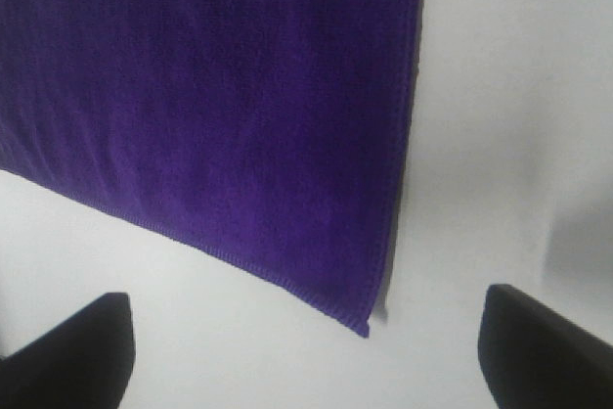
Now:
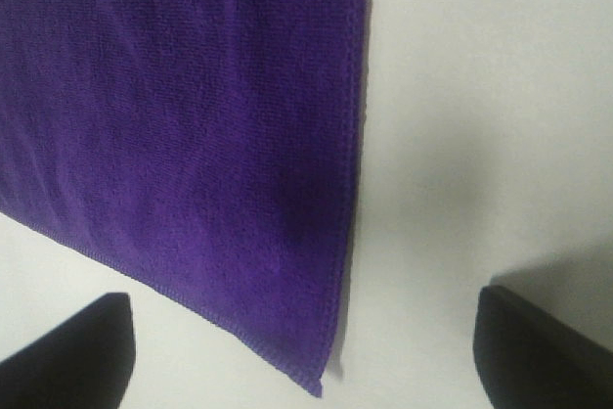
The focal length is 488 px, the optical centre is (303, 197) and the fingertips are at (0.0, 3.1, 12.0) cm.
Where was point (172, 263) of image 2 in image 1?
[223, 223]
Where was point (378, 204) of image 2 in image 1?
[428, 154]
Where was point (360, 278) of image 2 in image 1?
[408, 224]
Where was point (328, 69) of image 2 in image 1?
[385, 27]
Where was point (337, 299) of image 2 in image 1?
[386, 245]
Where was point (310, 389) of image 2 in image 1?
[357, 330]
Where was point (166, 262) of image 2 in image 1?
[217, 223]
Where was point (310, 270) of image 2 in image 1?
[359, 219]
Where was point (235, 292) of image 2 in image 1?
[284, 246]
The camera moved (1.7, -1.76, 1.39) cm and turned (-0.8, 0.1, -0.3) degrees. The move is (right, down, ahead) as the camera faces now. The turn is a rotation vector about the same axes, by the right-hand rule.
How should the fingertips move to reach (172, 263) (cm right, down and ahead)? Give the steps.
Match in image 1: (223, 223)
Lens distortion: small
With the camera's turn undone = (223, 223) rotated by (0.8, -0.1, 0.3) degrees = (222, 216)
Disparity in x = 222 - 172 = 50 px
Pixels from centre = 222 - 303 = -81 px
Depth = (focal length * move right - pixels from centre * move ahead) / disparity = (488 * 1.7 - (-81) * 1.39) / 50 = (829.6 - (-112.59)) / 50 = 942.19 / 50 = 18.8 cm
Right of the camera = (x - centre x) * depth / focal length = (172 - 303) * 18.8 / 488 = -5.0 cm
Down from the camera = (y - centre y) * depth / focal length = (263 - 197) * 18.8 / 488 = 2.5 cm
From the fingertips = (right, down, depth) - fingertips = (-5.0, 2.5, 18.8) - (0.0, 3.1, 12.0) = (-5.0, -0.6, 6.8) cm
Is that point where the fingertips would close? no
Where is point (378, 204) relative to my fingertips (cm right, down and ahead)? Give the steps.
Match in image 1: (428, 154)
Lens distortion: small
With the camera's turn undone = (428, 154) rotated by (0.8, -0.1, 0.3) degrees = (427, 148)
Disparity in y = 148 - 204 = -56 px
Pixels from centre = 148 - 197 = -49 px
Depth = (focal length * move down - pixels from centre * move ahead) / disparity = (488 * (-1.76) - (-49) * 1.39) / (-56) = (-858.88 - (-68.11)) / (-56) = -790.77 / (-56) = 14.1 cm
Right of the camera = (x - centre x) * depth / focal length = (378 - 303) * 14.1 / 488 = 2.2 cm
Down from the camera = (y - centre y) * depth / focal length = (204 - 197) * 14.1 / 488 = 0.2 cm
From the fingertips = (right, down, depth) - fingertips = (2.2, 0.2, 14.1) - (0.0, 3.1, 12.0) = (2.2, -2.9, 2.1) cm
Is that point where the fingertips would close? no
